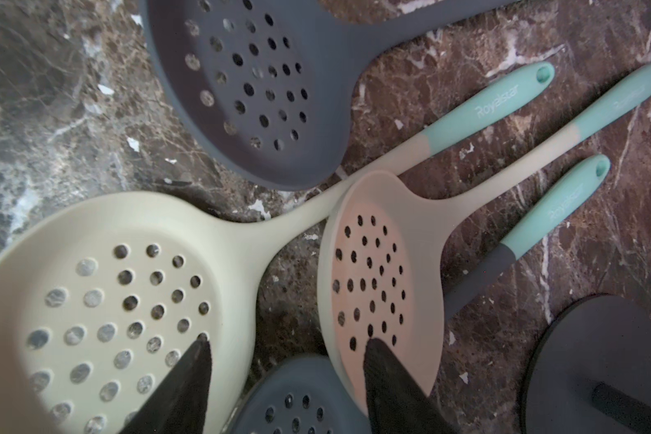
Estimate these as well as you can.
### Operator question: how far should I jog the arm left/right and up/down to center on the dark grey skimmer at column 249, row 67?
1.7 cm left / 8.0 cm up

### Measure the gap from the fingertips to the big cream skimmer at column 98, row 303.
approx. 7.6 cm

### How much higher or lower than the tool line is the low dark skimmer at column 291, row 406, as seen by the wrist camera?
6.5 cm down

### How far is the low dark skimmer at column 291, row 406 beyond where the jaws currently end, along the gripper axis?
approx. 1.8 cm

